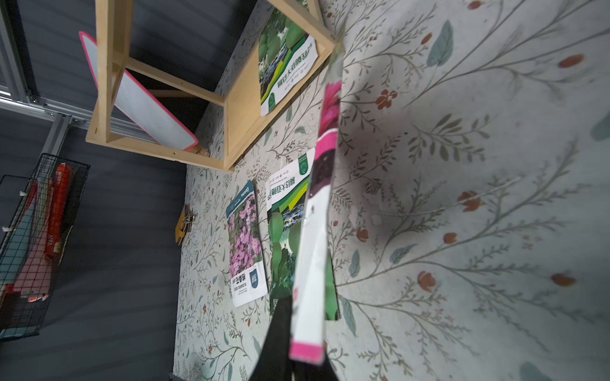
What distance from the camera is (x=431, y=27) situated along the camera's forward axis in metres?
0.17

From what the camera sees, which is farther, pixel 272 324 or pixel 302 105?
pixel 302 105

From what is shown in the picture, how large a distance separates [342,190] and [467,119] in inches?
4.41

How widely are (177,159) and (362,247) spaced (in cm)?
35.5

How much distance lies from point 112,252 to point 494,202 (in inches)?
33.73

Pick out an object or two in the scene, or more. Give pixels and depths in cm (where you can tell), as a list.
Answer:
- red-flower seed bag (316, 231)
- green seed bag (287, 62): 29.3 cm
- light pine shelf (238, 109): 43.8 cm

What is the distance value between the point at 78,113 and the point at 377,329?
1003 millimetres

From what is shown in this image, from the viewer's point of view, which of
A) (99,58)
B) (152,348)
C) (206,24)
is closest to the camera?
(99,58)

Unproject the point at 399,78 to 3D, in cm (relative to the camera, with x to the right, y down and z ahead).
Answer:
(9.1, -8.9, 18.8)

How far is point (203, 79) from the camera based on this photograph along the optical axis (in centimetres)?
70.4

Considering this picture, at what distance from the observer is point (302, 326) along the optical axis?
64 millimetres

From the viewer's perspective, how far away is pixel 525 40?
0.419ft

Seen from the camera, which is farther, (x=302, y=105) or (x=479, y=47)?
(x=302, y=105)

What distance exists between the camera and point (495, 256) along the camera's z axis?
0.403ft

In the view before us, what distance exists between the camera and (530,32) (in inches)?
4.98

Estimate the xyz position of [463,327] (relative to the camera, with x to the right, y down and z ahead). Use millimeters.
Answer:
(102, 79, 129)

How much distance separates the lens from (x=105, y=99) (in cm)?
26.2

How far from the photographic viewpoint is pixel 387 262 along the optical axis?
0.17 meters
